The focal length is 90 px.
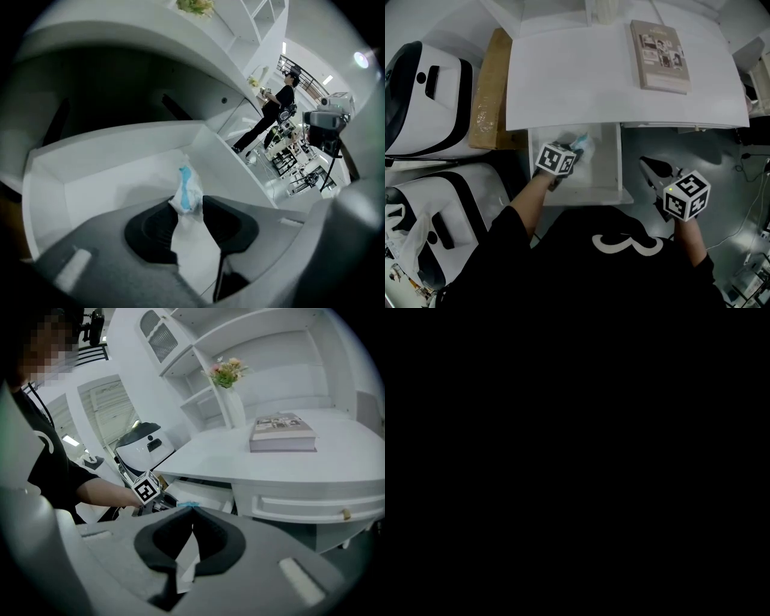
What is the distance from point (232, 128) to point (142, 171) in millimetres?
284

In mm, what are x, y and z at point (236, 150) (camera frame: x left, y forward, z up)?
(-825, 1622, 53)

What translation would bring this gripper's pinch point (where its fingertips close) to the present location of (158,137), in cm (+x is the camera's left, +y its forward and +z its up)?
(7.3, 5.6, 8.4)

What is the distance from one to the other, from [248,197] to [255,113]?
314mm

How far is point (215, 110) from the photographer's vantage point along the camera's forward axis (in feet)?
0.727

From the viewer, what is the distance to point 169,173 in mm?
187

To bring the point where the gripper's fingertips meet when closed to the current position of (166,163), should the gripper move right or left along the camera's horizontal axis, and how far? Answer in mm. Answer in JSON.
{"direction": "left", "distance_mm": 67}

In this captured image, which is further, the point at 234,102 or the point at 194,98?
the point at 194,98

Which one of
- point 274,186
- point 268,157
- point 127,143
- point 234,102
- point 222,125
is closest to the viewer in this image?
point 127,143

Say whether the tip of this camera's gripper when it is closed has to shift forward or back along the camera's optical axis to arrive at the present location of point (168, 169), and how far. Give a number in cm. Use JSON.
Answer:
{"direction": "forward", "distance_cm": 8.3}

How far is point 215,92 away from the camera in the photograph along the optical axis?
0.205 m

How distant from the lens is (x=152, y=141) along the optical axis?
16.4 cm

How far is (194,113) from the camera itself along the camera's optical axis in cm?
27.5

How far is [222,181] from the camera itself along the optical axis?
22.4cm

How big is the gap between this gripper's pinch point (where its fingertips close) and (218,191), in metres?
0.124

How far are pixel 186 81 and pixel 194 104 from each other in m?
0.093

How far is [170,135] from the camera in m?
0.189

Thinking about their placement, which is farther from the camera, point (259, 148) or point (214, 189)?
point (259, 148)

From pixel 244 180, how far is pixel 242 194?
3.9 cm

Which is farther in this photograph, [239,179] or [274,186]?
[274,186]

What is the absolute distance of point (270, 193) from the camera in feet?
4.469

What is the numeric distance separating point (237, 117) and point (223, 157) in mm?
118

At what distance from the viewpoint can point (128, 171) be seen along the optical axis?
0.151m

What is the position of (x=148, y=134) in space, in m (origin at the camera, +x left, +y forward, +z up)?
(0.076, 0.147, 0.032)

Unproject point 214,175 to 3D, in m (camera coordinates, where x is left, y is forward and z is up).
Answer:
(-0.061, 0.236, -0.061)

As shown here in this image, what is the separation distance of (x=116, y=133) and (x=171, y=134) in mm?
103

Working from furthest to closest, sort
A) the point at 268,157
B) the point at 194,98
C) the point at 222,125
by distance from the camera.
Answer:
the point at 268,157 > the point at 194,98 > the point at 222,125
